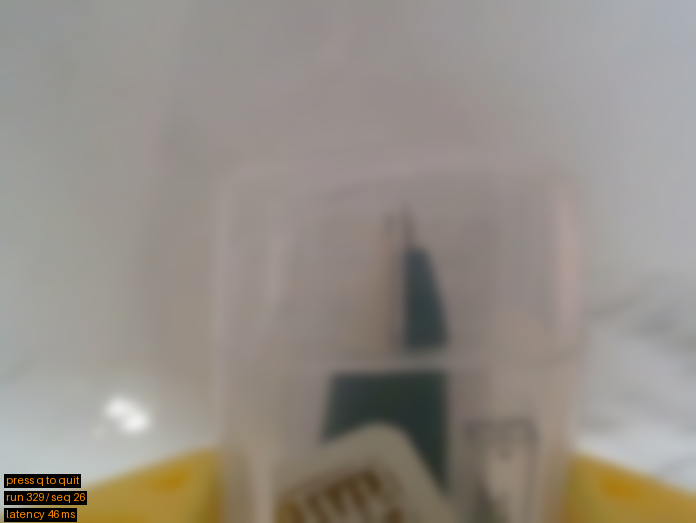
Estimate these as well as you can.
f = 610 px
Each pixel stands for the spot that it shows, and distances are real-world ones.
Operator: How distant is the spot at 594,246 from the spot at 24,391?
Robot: 106 mm
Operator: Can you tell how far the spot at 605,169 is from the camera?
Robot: 106 mm
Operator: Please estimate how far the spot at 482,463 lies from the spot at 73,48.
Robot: 90 mm
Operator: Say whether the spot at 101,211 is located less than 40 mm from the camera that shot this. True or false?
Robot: false
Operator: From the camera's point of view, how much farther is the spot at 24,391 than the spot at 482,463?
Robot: 25 mm
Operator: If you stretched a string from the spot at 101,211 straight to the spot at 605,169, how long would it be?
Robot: 87 mm
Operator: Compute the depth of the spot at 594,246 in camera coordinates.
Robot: 109 mm
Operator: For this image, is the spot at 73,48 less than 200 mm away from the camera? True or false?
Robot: true
